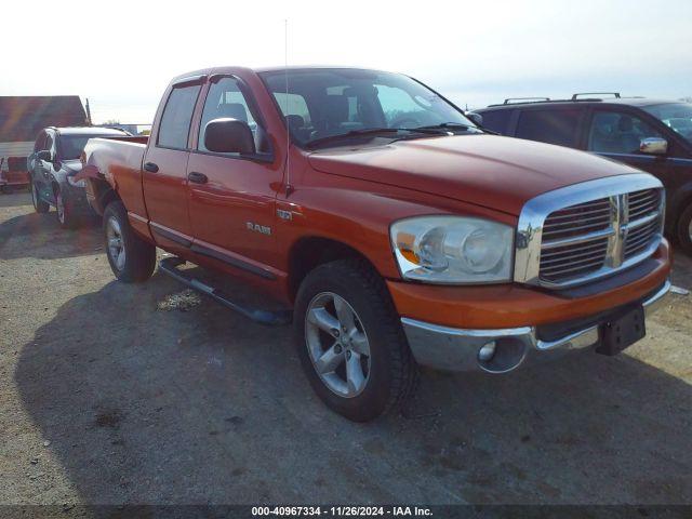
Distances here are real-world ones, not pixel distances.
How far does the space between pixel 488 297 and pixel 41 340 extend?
3640 millimetres

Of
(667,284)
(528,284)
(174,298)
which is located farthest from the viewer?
(174,298)

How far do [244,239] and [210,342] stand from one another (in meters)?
1.06

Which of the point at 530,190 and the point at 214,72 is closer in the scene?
the point at 530,190

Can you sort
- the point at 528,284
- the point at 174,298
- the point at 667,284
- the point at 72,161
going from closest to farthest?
1. the point at 528,284
2. the point at 667,284
3. the point at 174,298
4. the point at 72,161

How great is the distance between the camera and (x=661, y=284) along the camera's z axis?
2.98m

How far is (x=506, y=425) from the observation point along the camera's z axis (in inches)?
118

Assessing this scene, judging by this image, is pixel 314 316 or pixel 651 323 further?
pixel 651 323

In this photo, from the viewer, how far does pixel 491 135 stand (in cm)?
367

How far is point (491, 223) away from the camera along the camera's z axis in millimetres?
2367

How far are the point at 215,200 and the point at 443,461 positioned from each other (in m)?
2.18

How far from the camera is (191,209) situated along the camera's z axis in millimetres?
4074

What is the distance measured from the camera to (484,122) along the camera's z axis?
7.43m

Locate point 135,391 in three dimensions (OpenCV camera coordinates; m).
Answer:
(-1.31, 0.82, 3.50)

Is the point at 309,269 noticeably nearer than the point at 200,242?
Yes

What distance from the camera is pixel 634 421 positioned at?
2979mm

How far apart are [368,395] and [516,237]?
1084mm

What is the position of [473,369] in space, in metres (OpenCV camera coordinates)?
(0.55, 0.47, 2.43)

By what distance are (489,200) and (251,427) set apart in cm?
174

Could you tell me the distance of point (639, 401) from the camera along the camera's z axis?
10.4 ft

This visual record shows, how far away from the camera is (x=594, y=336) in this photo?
2.58 m

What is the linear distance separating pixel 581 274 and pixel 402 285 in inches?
33.2

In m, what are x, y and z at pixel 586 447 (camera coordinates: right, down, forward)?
(1.18, 0.92, 2.78)
